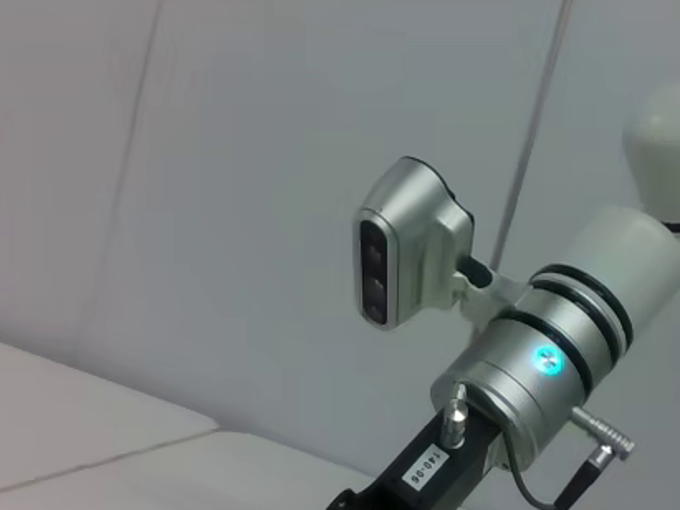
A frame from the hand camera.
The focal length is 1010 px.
The surface at column 28, row 317 has a depth from the camera of 101.2 cm.
The camera is separated from the surface at column 639, row 22 by 82.0 cm.
In this image, the depth of the surface at column 22, row 336 is roughly 101.4 cm.
In this image, the depth of the surface at column 565, row 120 is roughly 83.9 cm.
Measured in 3D, the distance from the surface at column 83, row 255 to the surface at column 447, row 63 is 39.6 cm.
